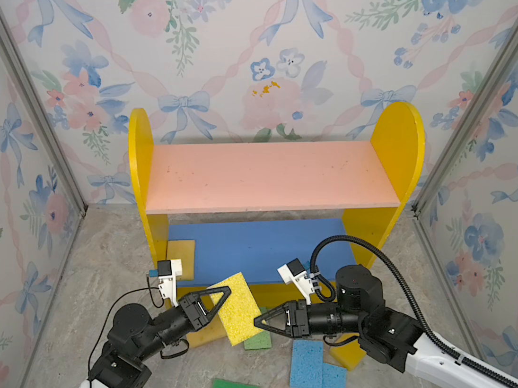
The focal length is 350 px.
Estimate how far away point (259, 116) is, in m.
1.003
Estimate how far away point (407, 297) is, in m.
0.536
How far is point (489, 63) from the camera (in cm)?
88.8
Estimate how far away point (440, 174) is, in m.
1.120
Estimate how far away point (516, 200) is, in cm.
85.0
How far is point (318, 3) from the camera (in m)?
0.799
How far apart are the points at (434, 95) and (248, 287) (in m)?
0.760
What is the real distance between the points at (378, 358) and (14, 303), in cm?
84.8
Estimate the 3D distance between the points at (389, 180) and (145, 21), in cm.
65.7
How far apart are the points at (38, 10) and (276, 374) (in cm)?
101.6
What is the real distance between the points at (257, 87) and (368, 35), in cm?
29.0
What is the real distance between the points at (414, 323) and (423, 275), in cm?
57.7
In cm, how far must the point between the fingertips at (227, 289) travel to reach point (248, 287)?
4.1
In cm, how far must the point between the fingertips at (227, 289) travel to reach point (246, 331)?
8.8
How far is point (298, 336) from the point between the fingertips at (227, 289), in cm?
16.2
